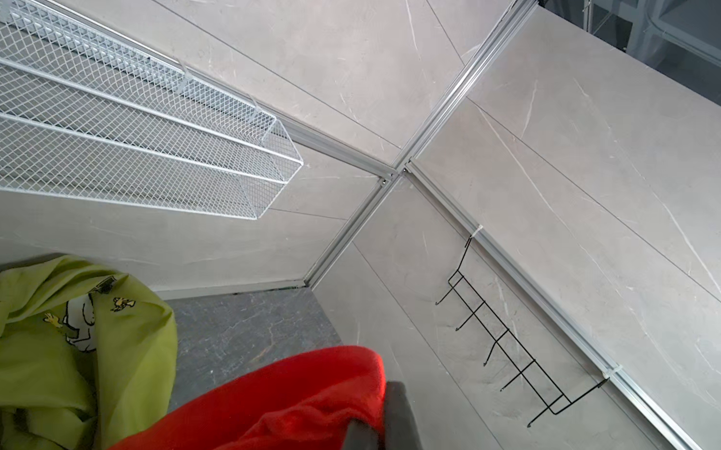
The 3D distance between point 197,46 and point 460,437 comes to 35.6 in.
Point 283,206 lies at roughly 30.2 in from the camera.
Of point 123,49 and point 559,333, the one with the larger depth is point 559,333.
